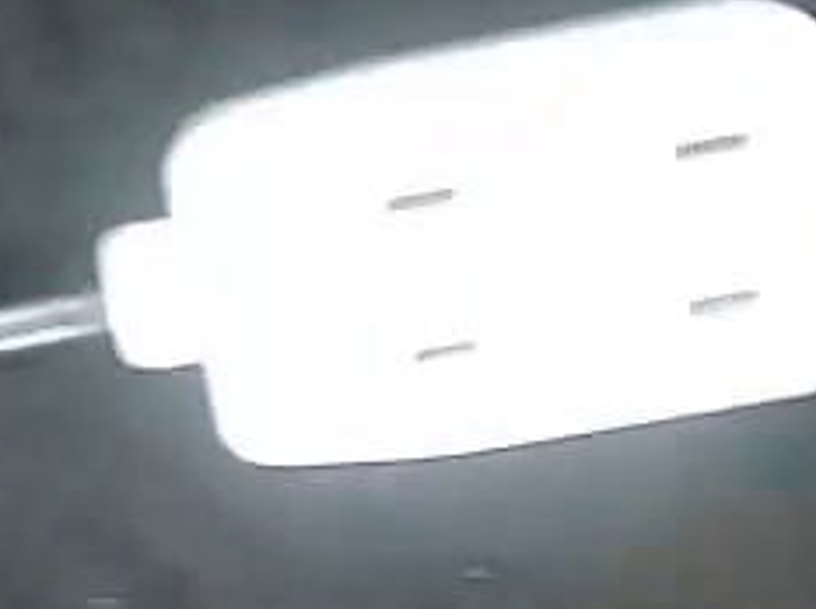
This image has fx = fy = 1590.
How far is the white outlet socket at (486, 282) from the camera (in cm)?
12.1
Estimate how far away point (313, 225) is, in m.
0.121
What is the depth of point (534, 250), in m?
0.121
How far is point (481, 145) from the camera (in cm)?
11.9
